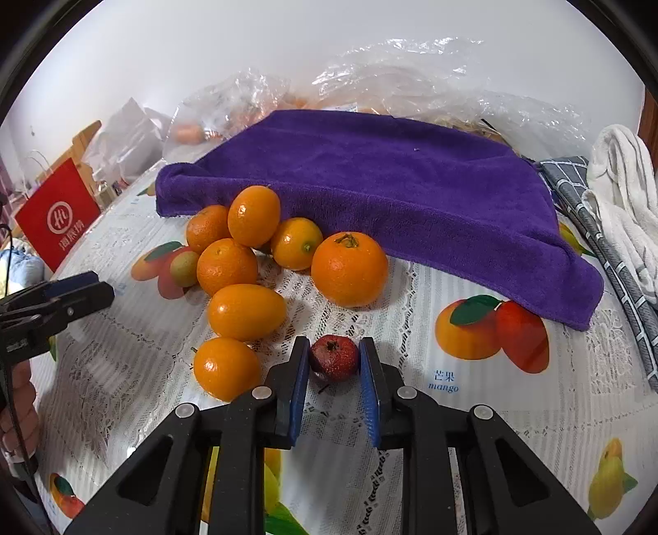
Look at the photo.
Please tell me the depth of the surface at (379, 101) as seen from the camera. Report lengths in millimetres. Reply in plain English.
The surface at (379, 101) is at a depth of 286 millimetres.
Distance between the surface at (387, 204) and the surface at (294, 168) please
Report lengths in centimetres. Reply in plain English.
The 3D distance between the surface at (387, 204) and the surface at (294, 168) comes to 13.8 centimetres.
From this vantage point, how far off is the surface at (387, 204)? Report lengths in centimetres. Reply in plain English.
In this image, the depth of the surface at (387, 204) is roughly 14.6 centimetres.
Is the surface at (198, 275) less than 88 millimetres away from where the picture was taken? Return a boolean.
False
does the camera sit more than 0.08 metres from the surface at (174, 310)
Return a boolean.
True
